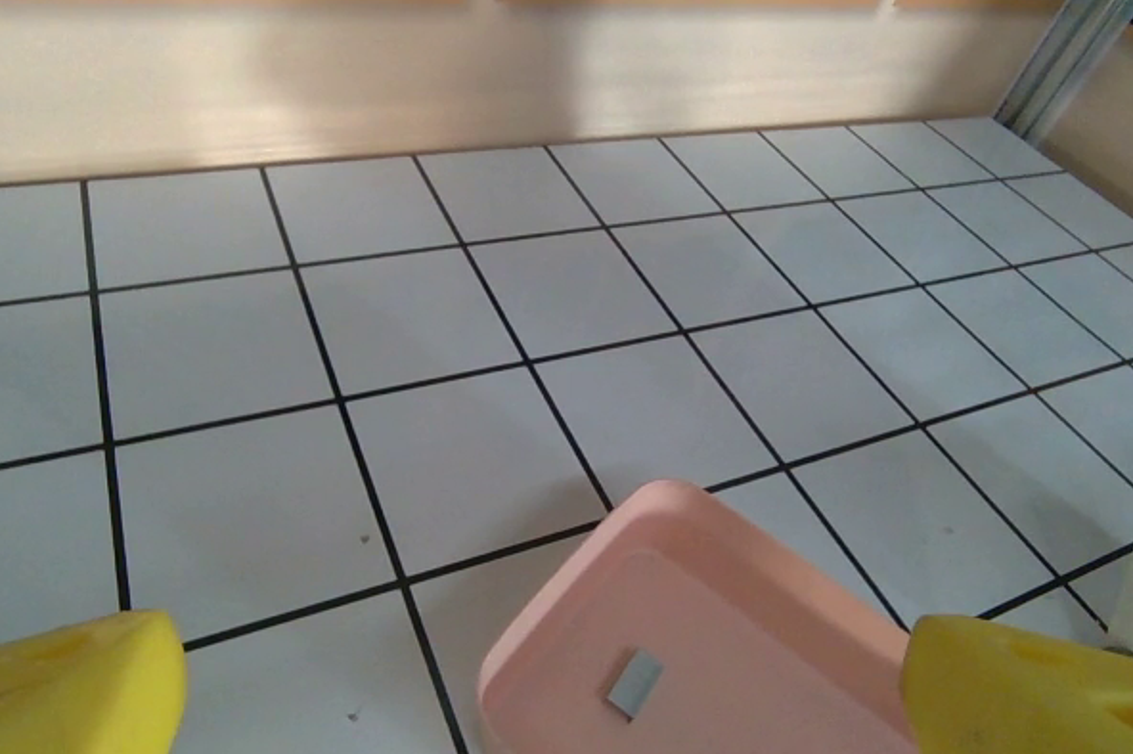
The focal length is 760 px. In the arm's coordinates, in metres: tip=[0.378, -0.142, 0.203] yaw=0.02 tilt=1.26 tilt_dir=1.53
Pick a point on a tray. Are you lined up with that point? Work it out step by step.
Tray: pixel (728, 649)
Where the gripper would land, going straight down: below the image
Error right in the image ≈ 0.114 m
Error up in the image ≈ 0.098 m
Image right, in the arm's axes = (cos(yaw), sin(yaw)) = (cos(0.02), sin(0.02)) = (1.000, 0.020)
Image up, in the arm's axes = (-sin(yaw), cos(yaw)) = (-0.020, 1.000)
Move = error right × image right + error up × image up = 0.114 × (1.000, 0.020) + 0.098 × (-0.020, 1.000) = (0.112, 0.100) m
New position = tip + move = (0.378, -0.142) + (0.112, 0.100) = (0.490, -0.042) m
Distance to move = √(0.112² + 0.100²) = 0.150 m
Lined up (within 0.02 m)? 0.150 ≥ 0.02, so no
